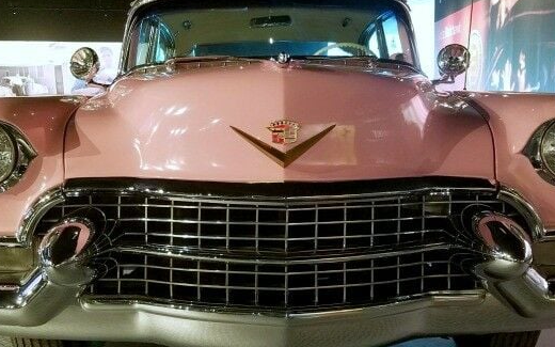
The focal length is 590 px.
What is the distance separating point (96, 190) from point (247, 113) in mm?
496

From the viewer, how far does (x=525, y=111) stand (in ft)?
6.21

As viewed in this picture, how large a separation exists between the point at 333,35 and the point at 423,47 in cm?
868

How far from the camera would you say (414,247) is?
5.59 ft

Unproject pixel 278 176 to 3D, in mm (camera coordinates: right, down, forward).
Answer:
(2, 9, 1636)

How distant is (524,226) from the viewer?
1814mm

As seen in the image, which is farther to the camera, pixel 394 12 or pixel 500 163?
pixel 394 12

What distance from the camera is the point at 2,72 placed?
11.1 metres

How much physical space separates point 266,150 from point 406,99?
499 mm

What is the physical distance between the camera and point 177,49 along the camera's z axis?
3.24 m

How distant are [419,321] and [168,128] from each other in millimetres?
943

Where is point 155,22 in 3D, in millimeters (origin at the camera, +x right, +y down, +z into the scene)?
(-653, -805, 3118)

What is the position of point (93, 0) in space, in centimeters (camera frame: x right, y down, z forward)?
(-356, -334, 1126)

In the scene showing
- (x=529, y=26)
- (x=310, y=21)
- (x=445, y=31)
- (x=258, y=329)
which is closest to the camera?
(x=258, y=329)

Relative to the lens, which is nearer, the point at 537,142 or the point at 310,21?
the point at 537,142

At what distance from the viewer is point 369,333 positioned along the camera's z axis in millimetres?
1680

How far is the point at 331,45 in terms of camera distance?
3276mm

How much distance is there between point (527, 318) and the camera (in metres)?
1.81

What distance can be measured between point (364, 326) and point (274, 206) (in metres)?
0.43

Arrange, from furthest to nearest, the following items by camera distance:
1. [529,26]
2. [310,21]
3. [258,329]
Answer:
[529,26] > [310,21] > [258,329]

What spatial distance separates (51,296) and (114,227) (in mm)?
257

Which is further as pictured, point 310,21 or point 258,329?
point 310,21

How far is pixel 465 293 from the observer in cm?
175
